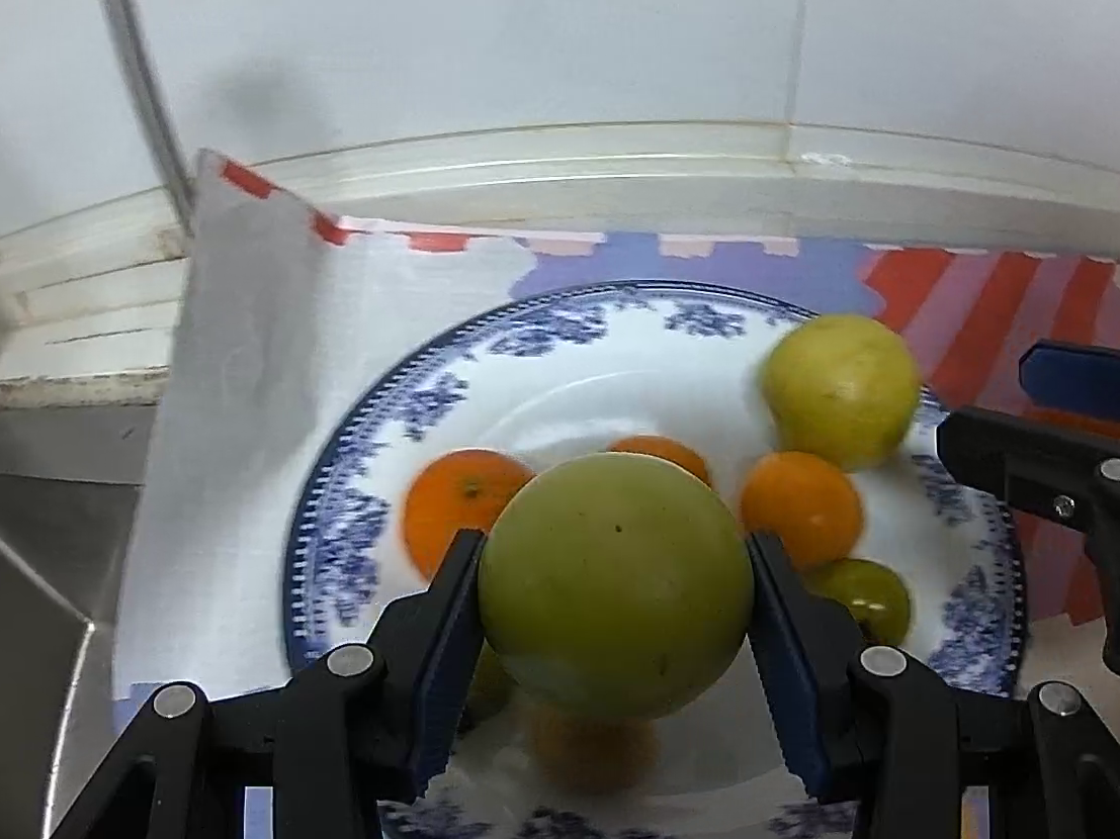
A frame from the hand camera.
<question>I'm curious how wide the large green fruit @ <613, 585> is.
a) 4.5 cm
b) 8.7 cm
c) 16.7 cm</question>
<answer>a</answer>
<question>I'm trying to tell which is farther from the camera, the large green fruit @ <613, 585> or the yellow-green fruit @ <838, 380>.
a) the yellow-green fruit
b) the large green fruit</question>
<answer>a</answer>
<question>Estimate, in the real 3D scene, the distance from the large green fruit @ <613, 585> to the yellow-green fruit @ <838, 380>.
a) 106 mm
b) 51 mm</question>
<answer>a</answer>
